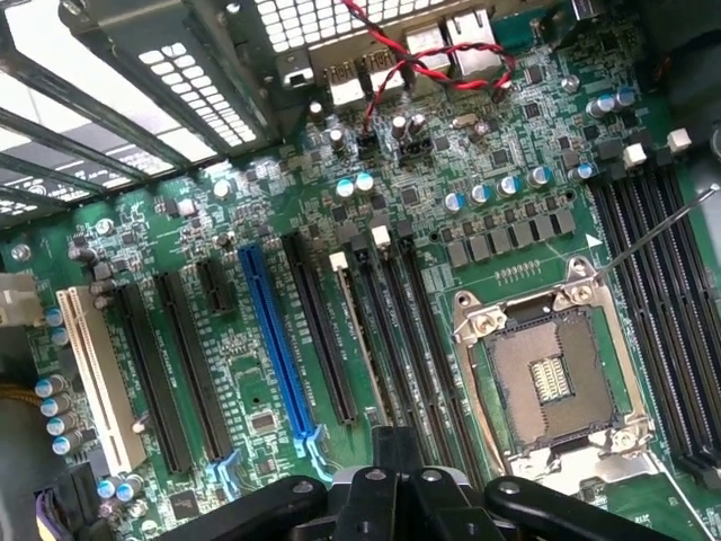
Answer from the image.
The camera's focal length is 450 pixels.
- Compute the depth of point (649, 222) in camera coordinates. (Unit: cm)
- It's roughly 20.3 centimeters from the lens.
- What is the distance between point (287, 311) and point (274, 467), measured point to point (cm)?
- They're about 7.4 centimeters apart.
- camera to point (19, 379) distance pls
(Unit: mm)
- Close to 202 millimeters.
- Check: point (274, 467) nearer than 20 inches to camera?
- Yep
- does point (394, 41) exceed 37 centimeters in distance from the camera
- Nope
